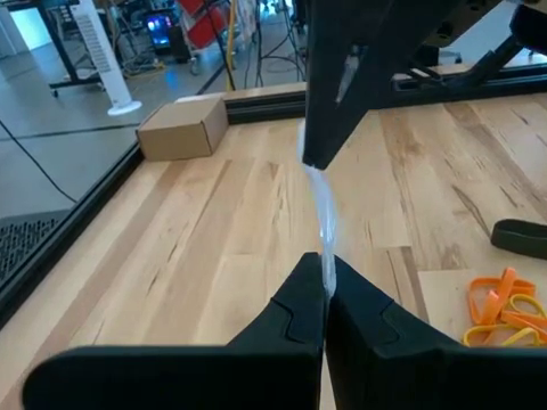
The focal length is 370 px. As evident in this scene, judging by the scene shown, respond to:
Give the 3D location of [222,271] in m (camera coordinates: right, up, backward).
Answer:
(-0.046, -0.061, -0.340)

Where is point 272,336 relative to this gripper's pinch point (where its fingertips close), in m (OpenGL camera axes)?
(-0.015, -0.001, 0.049)

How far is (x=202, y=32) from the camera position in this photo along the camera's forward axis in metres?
3.512

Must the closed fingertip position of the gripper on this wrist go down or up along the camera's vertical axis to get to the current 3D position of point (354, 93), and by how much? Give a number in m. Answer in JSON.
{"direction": "up", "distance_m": 0.056}

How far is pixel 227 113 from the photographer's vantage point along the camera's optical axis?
24.51 inches

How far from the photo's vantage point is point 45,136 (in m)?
3.074

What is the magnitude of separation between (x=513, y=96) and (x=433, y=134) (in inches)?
6.77

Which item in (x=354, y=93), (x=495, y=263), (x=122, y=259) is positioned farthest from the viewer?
(x=122, y=259)

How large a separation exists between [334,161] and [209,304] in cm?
24.7

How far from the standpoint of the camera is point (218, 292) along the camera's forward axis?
321 mm

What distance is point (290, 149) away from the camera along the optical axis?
20.30 inches

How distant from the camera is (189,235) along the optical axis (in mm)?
396

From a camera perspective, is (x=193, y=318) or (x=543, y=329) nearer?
(x=543, y=329)

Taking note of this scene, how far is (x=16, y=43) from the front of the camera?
4544 millimetres

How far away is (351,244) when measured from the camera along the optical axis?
1.112 feet

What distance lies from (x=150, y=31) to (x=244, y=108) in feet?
11.875

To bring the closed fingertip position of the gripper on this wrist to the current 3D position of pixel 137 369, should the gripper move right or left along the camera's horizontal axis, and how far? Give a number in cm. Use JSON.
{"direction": "left", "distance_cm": 2.8}

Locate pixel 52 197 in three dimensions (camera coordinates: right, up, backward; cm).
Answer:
(-126.1, 4.2, -215.9)

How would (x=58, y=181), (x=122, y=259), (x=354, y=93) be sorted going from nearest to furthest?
(x=354, y=93), (x=122, y=259), (x=58, y=181)

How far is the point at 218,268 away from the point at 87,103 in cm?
387.3

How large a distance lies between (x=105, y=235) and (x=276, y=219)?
197 mm

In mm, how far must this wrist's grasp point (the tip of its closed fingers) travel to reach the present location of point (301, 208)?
289

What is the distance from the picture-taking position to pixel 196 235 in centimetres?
39.4

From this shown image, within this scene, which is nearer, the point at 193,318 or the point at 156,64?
the point at 193,318

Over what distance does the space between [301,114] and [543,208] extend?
37.0 cm

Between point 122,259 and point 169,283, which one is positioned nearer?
point 169,283

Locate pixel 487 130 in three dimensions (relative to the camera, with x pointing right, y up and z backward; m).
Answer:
(0.277, 0.097, -0.466)
